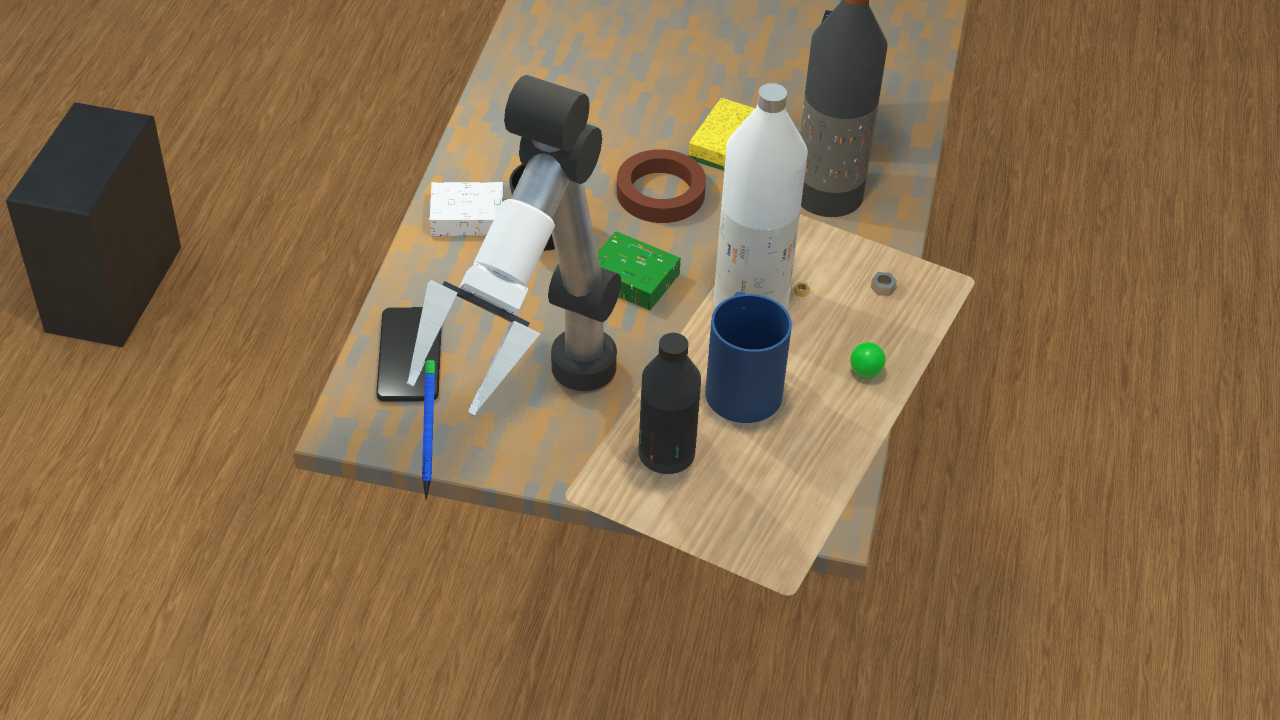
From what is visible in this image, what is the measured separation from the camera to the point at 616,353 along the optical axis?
205.3 cm

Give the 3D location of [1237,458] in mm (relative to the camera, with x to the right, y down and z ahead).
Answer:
(996, 164, 3070)

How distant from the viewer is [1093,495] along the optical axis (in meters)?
3.006

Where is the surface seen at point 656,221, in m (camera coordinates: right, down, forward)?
(0.020, -0.169, 2.247)

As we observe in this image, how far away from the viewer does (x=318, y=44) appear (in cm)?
375.8

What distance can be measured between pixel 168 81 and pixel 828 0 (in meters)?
1.623

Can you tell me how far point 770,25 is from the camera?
2.529 m

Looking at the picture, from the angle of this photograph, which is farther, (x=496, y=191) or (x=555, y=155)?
(x=496, y=191)

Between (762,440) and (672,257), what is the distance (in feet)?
0.905

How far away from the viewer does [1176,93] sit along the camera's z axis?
12.251ft

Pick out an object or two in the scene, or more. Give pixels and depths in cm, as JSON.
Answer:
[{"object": "box", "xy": [464, 207], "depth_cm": 221.6}]

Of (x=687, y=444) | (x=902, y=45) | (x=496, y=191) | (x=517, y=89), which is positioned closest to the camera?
(x=517, y=89)

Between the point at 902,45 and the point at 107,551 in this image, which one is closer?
the point at 902,45

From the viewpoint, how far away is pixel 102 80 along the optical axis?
3.658 m

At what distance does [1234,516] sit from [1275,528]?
0.216ft

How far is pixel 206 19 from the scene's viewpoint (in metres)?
3.804

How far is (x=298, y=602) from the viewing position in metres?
2.813

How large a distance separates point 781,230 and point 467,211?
1.344 feet
